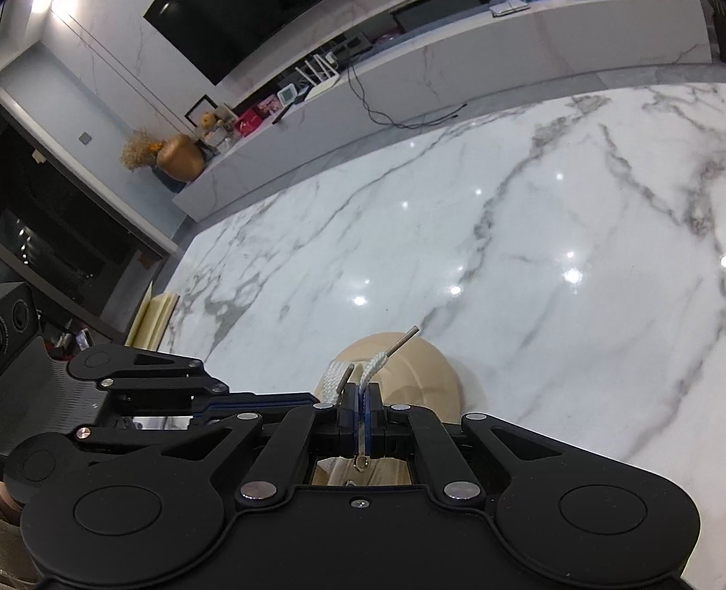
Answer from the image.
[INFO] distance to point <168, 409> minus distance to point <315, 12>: -4 ft
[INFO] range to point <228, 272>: 2 ft
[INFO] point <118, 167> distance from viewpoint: 7 ft
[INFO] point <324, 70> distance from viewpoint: 5 ft
